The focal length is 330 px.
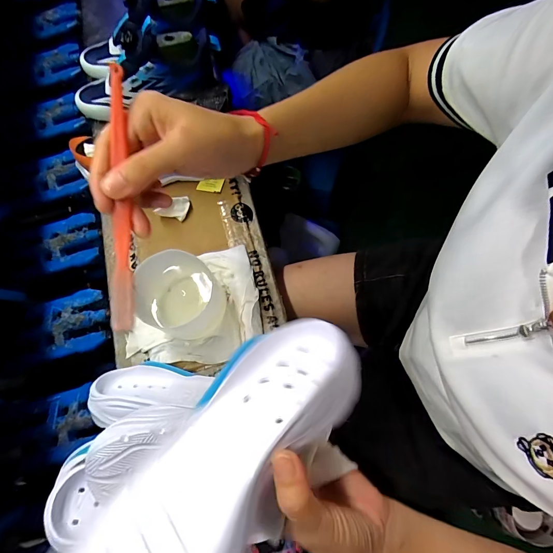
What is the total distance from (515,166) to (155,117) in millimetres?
252

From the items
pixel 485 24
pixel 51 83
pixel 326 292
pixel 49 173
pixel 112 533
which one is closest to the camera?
pixel 112 533

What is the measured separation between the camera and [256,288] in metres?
0.449

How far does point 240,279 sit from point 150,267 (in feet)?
0.389

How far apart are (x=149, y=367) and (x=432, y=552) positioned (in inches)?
13.18

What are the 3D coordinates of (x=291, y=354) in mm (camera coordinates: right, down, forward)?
(12, 61, 259)

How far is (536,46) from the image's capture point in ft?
0.748

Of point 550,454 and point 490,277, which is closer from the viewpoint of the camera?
point 550,454

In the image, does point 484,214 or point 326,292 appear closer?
point 484,214

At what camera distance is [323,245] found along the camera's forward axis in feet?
3.320

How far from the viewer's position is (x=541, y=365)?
0.743ft

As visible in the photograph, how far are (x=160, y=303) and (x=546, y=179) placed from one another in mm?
421

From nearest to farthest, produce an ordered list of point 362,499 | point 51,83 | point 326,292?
point 362,499
point 326,292
point 51,83

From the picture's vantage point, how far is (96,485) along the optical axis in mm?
268

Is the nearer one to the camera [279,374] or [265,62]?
[279,374]

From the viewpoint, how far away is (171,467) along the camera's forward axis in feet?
0.698

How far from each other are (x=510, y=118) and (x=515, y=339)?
17.0 cm

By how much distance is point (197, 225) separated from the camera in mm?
505

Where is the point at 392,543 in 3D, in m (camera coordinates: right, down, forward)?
(0.076, 0.177, 0.219)

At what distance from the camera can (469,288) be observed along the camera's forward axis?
10.47 inches

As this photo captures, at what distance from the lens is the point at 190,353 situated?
0.436 m

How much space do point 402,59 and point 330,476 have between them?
0.376 metres

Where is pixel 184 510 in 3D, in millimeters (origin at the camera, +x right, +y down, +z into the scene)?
(-53, 135, 191)
